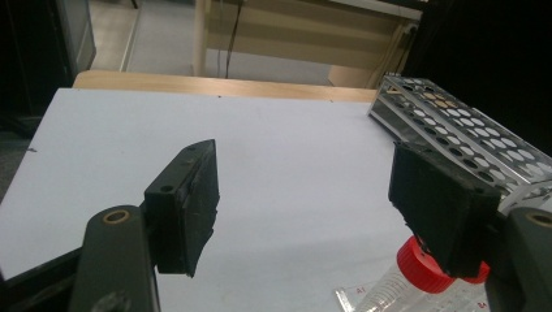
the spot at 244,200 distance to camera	28 cm
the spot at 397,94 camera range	44 cm
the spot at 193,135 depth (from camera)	34 cm
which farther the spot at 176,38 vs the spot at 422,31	The spot at 176,38
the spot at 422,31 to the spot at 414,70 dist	19 cm
